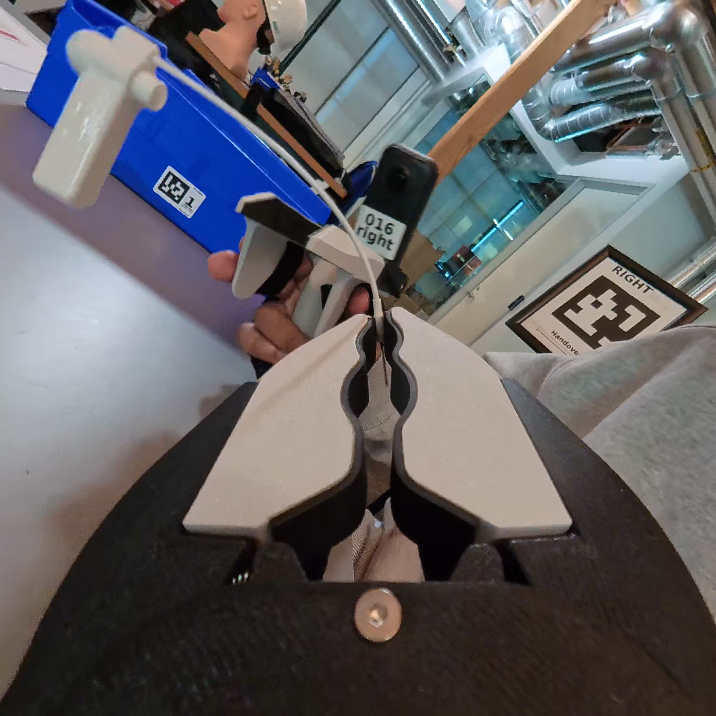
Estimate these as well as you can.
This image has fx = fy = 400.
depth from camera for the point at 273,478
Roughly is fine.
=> 0.07m
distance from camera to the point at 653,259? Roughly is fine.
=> 2.80m
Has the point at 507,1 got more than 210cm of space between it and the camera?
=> Yes
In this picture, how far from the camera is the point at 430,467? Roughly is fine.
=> 0.07m
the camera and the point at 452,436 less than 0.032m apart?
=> No
